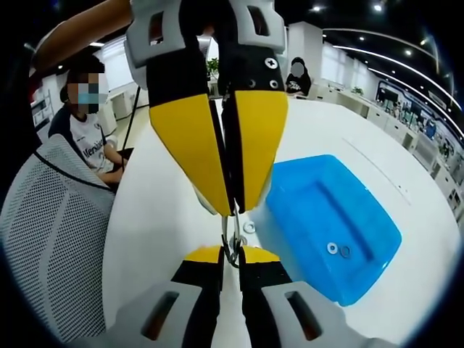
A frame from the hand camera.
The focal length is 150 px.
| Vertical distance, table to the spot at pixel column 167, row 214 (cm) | 0.0 |
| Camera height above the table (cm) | 15.8 |
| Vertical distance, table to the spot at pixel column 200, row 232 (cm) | 0.0 |
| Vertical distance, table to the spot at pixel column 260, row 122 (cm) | 13.9 |
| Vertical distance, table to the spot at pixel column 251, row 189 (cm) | 11.6 |
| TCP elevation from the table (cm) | 2.8 |
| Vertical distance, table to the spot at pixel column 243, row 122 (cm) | 13.9 |
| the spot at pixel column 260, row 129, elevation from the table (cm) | 13.6 |
